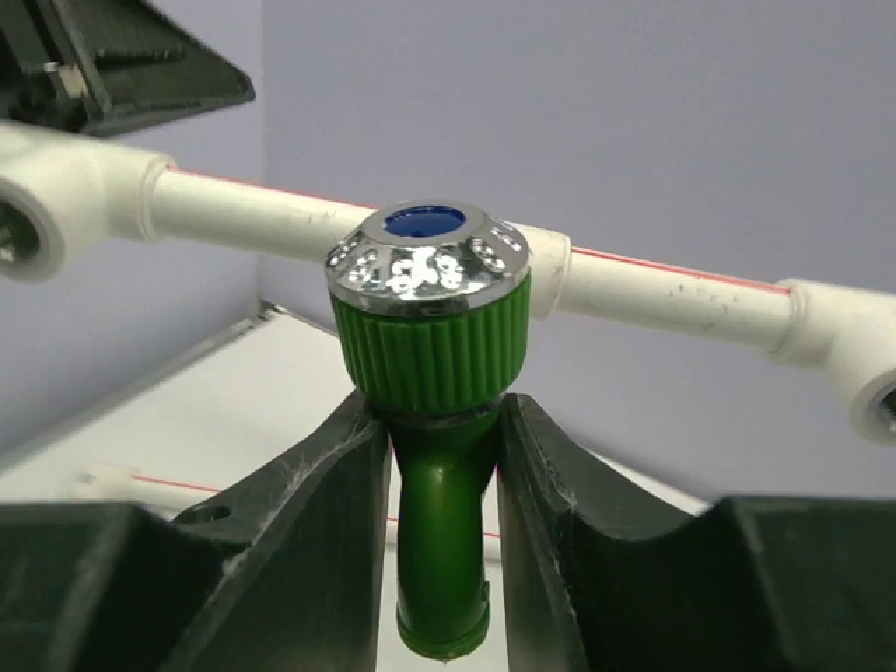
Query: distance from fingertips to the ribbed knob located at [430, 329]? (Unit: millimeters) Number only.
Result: 54
